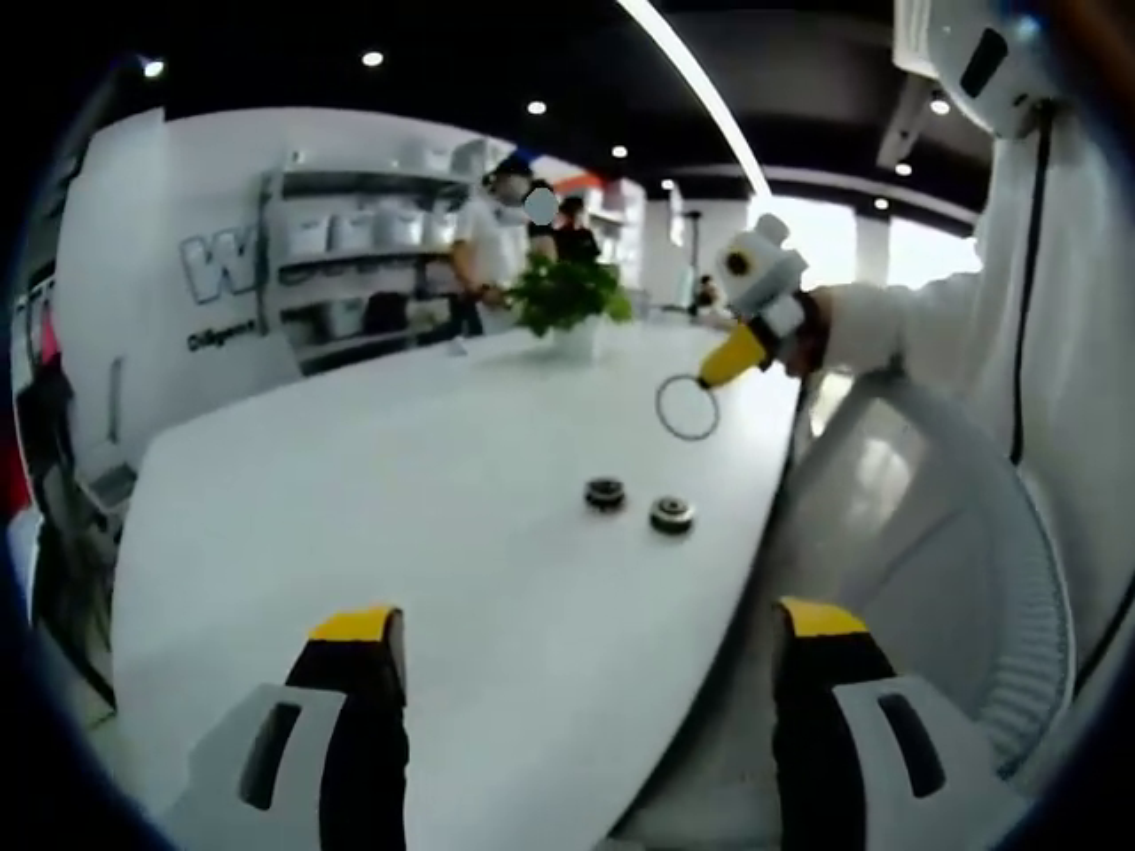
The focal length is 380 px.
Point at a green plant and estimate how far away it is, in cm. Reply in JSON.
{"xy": [557, 293], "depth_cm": 92.5}
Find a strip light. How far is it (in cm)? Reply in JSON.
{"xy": [754, 176], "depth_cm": 341.4}
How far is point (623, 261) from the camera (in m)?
4.45
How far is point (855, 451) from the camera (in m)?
0.31
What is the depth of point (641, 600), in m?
0.27
